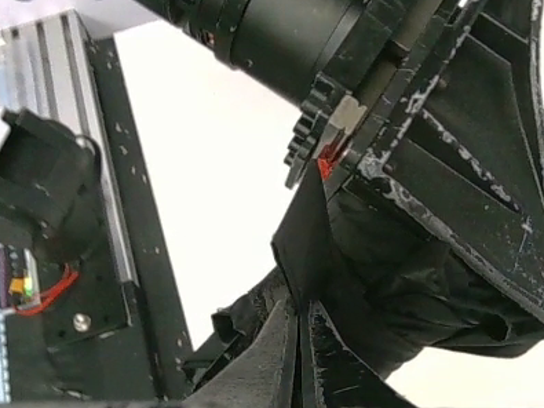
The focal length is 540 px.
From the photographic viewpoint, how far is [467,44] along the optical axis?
16.0 cm

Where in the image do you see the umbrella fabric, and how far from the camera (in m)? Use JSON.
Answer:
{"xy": [434, 288], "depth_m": 0.153}

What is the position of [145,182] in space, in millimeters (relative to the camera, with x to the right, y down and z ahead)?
(-126, -20, 550)

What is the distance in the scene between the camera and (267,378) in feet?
0.291

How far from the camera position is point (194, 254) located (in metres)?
0.500

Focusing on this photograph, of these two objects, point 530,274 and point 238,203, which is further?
point 238,203

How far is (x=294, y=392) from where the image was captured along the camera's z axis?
0.092m

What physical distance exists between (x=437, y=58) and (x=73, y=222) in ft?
1.229

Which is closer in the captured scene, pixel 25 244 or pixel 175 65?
pixel 25 244

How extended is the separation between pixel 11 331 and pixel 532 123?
0.464 metres

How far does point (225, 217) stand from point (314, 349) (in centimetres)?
41.7

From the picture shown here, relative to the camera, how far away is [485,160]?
0.156 metres

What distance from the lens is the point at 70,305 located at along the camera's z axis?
47.6 cm

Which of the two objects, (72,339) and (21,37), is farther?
(21,37)

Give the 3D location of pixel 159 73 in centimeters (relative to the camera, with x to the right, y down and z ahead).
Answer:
(-12.5, -14.3, 61.9)

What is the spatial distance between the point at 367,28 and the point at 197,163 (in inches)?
16.26

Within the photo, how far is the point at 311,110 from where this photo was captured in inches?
5.93

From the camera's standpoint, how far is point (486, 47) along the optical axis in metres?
0.161
